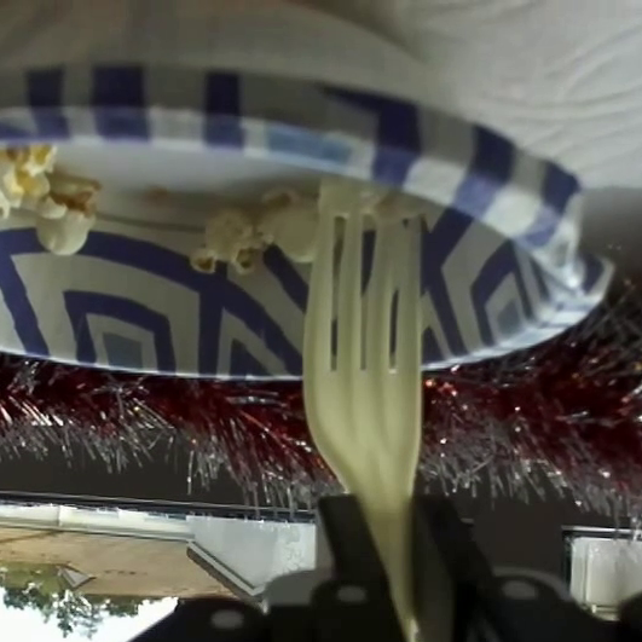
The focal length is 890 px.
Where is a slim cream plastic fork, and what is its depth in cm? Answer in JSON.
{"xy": [362, 324], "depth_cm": 17.8}
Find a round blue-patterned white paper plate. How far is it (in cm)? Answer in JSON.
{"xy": [190, 137], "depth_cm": 10.2}
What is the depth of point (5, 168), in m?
0.165
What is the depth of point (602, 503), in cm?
27.6
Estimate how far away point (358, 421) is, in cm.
17.4
